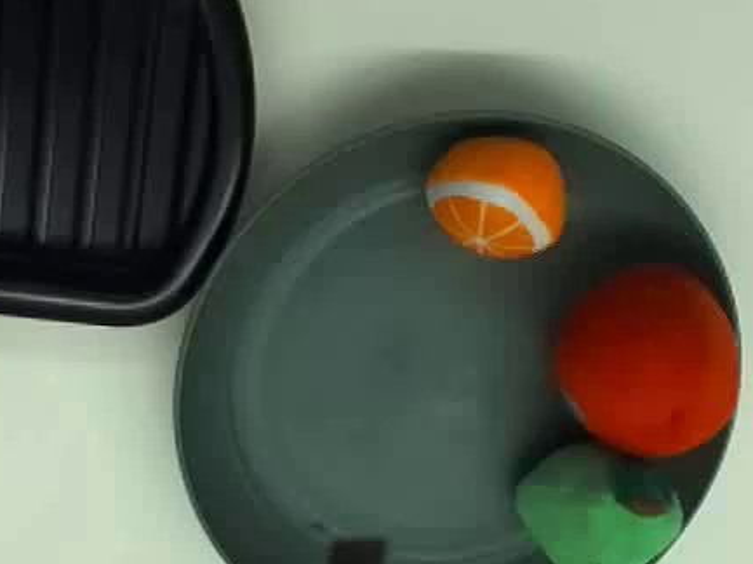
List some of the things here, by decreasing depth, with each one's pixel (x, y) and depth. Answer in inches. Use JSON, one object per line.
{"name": "red toy fruit", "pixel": [647, 361], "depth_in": 20.3}
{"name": "yellow toy fruit", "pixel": [494, 197], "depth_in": 19.4}

